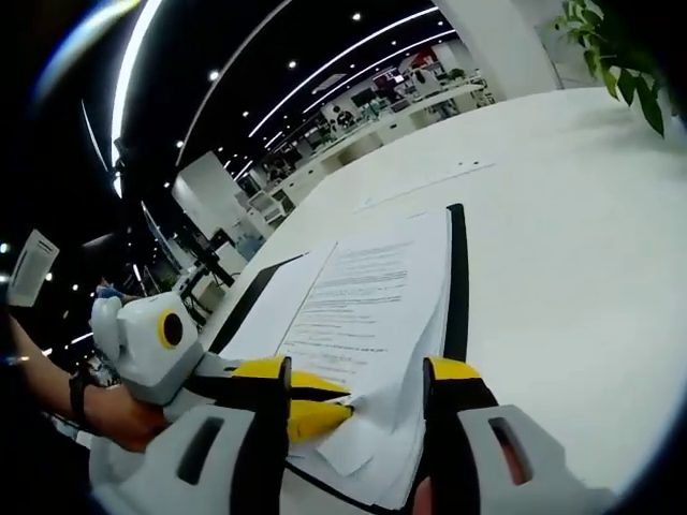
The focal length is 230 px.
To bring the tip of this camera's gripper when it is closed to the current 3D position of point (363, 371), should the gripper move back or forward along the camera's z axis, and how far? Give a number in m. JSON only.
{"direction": "forward", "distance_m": 0.035}

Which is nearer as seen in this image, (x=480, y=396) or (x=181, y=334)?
(x=480, y=396)

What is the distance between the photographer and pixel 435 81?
2942mm

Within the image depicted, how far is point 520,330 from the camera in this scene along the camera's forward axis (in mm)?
117

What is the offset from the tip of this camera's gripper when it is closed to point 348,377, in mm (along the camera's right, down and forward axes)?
(-7, 29, 38)

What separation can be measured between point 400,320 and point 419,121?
2.569 meters

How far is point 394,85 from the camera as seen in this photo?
3635 millimetres

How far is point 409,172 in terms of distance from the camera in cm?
46.1

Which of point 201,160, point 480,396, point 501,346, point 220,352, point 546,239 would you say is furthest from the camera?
point 201,160

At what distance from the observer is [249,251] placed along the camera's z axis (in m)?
3.599

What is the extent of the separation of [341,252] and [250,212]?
11.539 ft

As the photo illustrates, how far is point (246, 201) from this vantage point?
353.2cm

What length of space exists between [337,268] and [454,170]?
0.267 m

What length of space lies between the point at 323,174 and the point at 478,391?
2.678 meters

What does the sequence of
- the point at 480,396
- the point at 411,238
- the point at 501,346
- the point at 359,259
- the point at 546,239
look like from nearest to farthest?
the point at 480,396 < the point at 501,346 < the point at 546,239 < the point at 411,238 < the point at 359,259

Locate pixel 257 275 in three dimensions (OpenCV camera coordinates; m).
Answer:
(-0.249, 0.033, 0.556)

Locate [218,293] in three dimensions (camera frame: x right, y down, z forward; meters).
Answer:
(-1.218, 0.281, 1.797)

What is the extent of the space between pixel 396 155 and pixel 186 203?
4.851 metres

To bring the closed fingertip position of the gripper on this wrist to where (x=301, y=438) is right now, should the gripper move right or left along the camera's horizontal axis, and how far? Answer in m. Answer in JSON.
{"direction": "left", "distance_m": 0.038}

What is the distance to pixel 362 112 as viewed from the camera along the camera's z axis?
4648 millimetres

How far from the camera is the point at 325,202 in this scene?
2.247 ft

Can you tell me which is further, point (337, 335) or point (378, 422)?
point (337, 335)

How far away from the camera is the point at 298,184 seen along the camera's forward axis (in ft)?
8.835

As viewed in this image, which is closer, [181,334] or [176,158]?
[181,334]

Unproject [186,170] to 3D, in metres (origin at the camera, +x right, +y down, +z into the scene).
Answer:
(-3.420, -1.908, 3.460)

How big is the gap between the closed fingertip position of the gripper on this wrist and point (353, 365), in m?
0.050

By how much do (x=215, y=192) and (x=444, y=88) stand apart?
5.098 metres
